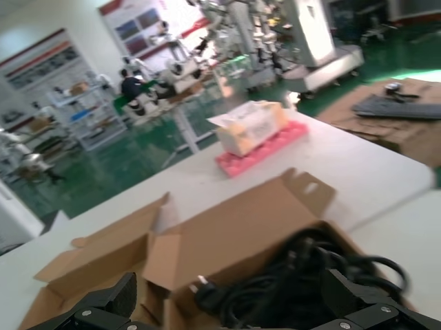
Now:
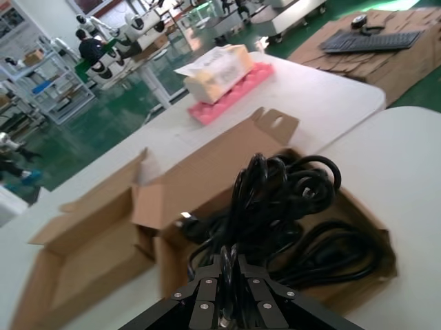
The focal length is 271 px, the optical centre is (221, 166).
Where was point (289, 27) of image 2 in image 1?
[320, 86]
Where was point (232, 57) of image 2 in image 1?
[266, 113]
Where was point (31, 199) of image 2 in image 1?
[48, 220]
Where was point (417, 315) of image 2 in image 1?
out of view
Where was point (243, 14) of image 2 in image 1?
[276, 69]
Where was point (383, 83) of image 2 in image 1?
[418, 151]
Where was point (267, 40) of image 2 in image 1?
[298, 96]
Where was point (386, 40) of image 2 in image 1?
[422, 109]
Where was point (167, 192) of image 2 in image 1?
[184, 245]
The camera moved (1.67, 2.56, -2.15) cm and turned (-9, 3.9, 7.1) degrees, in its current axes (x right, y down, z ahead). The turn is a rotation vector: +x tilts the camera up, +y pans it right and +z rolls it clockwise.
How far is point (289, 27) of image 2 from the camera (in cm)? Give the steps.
Same point in image 1: (320, 86)
Lens distortion: small
Without the rotation = (320, 86) rotated by (9, -3.9, -7.1) degrees = (292, 28)
Parallax in x = 292 - 289 = 3 px, too small to triangulate
Depth ≈ 233.2 cm
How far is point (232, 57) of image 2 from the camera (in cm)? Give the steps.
Same point in image 1: (266, 113)
Lens distortion: small
Without the rotation = (266, 113) rotated by (9, -3.9, -7.1) degrees = (239, 63)
Parallax in x = 239 - 232 = 7 px, too small to triangulate
Depth ≈ 65.4 cm
